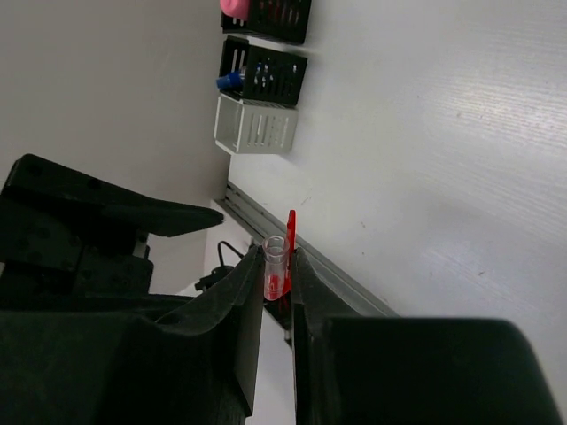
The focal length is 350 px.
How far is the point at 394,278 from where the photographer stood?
1.480 ft

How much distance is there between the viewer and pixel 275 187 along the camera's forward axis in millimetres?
646

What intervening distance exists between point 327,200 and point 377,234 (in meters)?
0.105

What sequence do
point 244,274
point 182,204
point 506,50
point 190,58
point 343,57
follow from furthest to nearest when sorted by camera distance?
1. point 190,58
2. point 343,57
3. point 506,50
4. point 182,204
5. point 244,274

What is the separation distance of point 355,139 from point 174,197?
1.547 feet

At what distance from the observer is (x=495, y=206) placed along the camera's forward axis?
346 mm

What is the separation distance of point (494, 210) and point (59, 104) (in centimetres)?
67.3

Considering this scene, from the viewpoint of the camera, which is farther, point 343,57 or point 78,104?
point 78,104

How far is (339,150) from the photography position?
1.669 ft

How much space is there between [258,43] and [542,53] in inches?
18.71

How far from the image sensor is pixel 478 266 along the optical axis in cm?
36.4

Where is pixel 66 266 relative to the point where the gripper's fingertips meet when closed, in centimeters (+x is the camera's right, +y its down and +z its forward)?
(-13.3, 1.6, 6.3)

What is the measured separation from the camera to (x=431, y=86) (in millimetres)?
388

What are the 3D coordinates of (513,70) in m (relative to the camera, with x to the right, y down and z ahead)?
(0.208, -0.131, 0.322)

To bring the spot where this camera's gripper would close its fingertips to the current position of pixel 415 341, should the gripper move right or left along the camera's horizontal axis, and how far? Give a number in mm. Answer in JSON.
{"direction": "right", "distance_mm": 18}

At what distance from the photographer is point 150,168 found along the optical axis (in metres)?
0.727

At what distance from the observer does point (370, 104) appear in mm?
457

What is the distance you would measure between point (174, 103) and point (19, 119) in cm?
25.9

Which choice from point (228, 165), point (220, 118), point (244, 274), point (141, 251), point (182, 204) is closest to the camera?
point (244, 274)

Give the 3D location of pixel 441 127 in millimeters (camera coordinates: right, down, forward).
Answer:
(166, -91, 383)

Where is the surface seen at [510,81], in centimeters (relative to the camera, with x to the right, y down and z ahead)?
(20.8, -12.1, 32.5)

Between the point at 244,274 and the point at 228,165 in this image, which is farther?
the point at 228,165

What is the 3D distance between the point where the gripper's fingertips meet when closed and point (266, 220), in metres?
0.539

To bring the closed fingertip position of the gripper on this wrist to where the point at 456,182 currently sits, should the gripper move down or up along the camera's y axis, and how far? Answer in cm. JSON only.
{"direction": "up", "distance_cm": 4.9}

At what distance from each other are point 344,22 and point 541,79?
0.270m

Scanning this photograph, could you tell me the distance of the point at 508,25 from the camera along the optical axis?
12.70 inches

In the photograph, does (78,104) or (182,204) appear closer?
(182,204)
